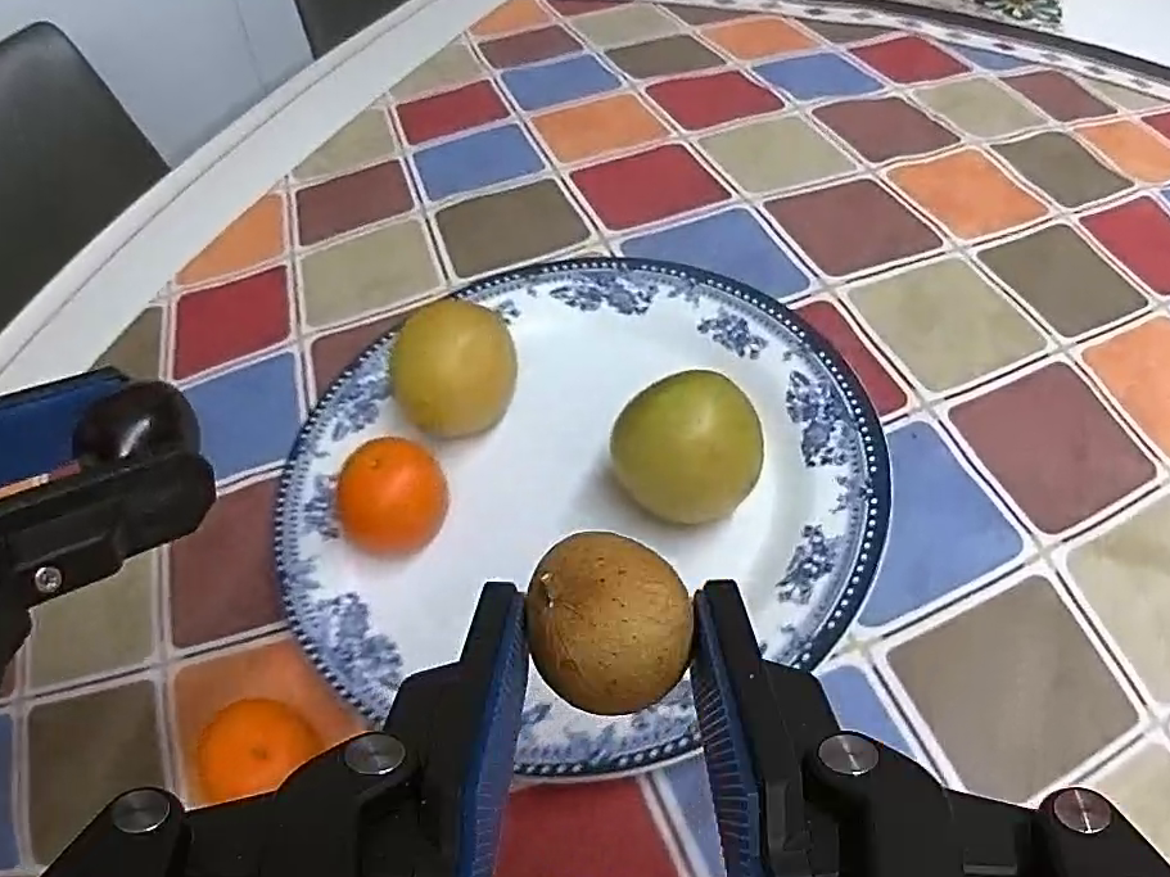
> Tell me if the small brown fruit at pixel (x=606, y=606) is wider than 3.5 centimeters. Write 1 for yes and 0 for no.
0
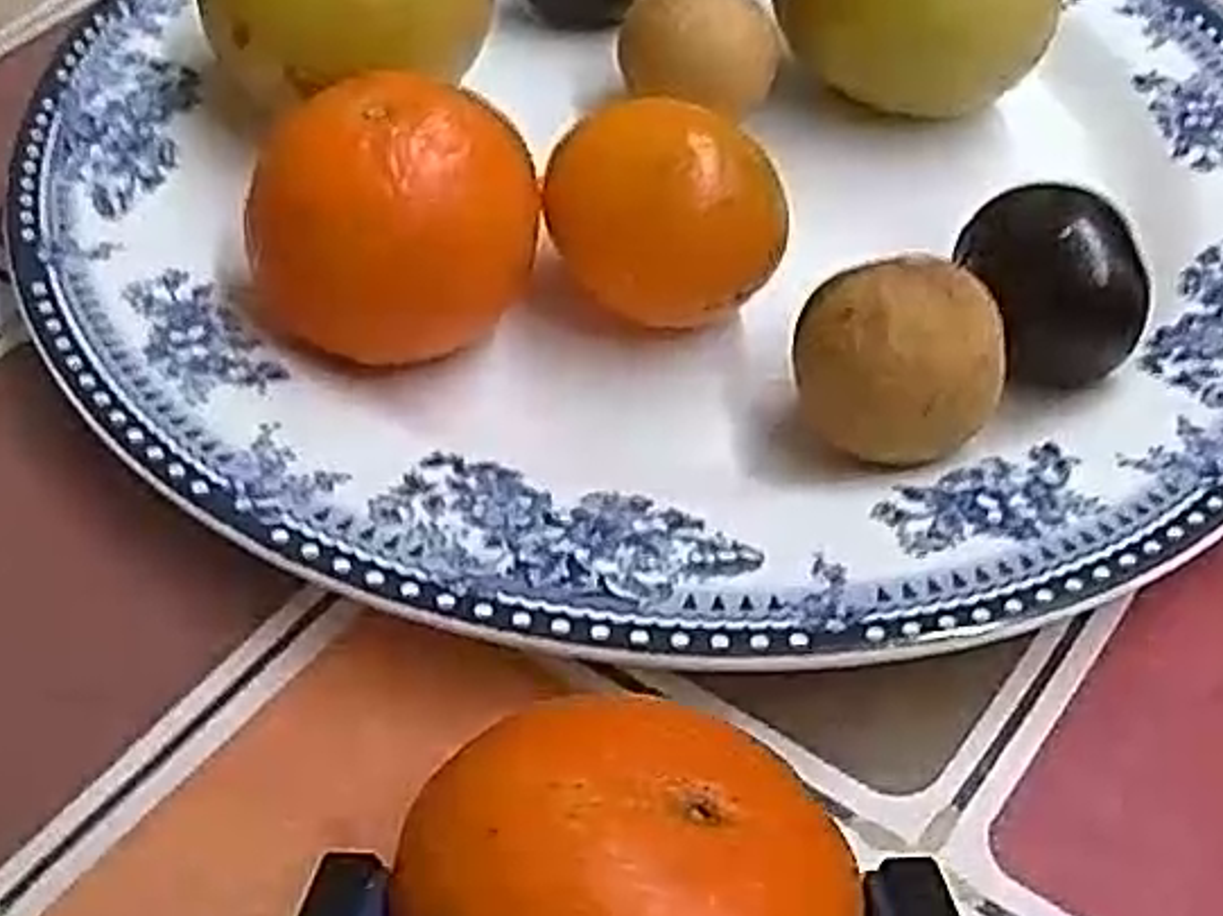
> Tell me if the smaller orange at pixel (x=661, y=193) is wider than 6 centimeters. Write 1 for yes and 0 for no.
0
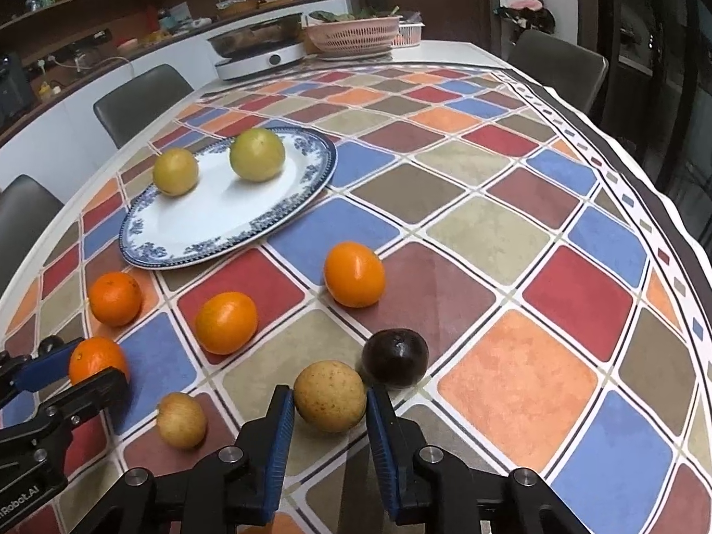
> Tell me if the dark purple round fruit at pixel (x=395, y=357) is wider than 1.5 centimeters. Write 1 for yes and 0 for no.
1
